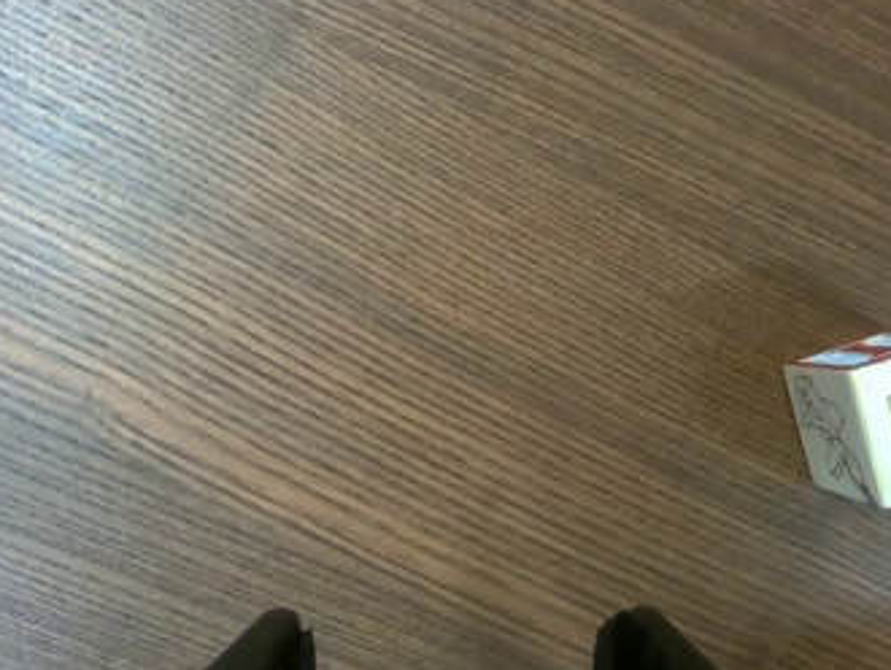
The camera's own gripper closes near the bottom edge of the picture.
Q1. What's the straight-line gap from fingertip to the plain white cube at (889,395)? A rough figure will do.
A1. Approx. 12 cm.

